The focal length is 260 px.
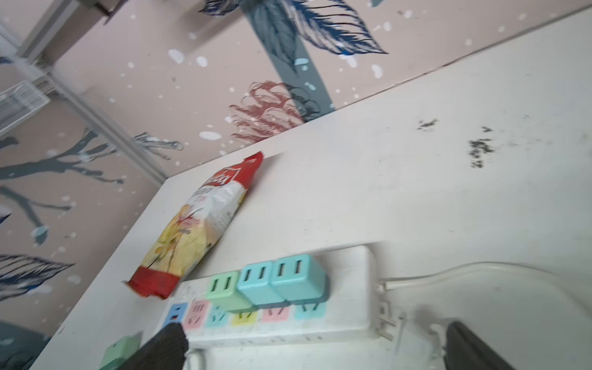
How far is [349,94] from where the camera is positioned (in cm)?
57.4

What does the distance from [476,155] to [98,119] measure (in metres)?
0.93

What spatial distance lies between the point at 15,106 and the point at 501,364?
0.93m

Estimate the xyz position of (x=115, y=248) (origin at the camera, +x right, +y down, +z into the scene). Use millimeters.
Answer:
(-507, 168, 785)

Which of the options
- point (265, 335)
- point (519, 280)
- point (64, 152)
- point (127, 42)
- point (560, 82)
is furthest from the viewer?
point (64, 152)

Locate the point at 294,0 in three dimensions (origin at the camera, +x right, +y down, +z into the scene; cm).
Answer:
(-0.1, -32.0, 48.9)

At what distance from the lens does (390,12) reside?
18.02 inches

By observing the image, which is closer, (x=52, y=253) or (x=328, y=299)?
(x=328, y=299)

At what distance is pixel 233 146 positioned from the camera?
2.516ft

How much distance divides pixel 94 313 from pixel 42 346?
0.20 metres

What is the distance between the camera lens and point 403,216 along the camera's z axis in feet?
0.98

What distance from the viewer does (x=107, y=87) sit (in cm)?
73.6

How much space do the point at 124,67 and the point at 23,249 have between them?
0.45m

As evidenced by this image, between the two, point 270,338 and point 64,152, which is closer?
point 270,338

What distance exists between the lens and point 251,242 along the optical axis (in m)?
0.42

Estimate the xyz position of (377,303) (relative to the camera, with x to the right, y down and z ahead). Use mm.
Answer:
(76, 102, 239)

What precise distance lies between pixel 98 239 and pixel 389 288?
0.80 metres

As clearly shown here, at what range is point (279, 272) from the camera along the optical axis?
0.25 meters

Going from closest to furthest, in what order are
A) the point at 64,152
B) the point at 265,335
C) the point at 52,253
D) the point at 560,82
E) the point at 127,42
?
1. the point at 265,335
2. the point at 560,82
3. the point at 127,42
4. the point at 52,253
5. the point at 64,152

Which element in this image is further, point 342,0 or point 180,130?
point 180,130

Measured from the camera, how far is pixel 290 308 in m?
0.27

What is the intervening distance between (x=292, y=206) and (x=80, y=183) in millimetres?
656

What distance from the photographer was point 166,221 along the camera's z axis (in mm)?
660
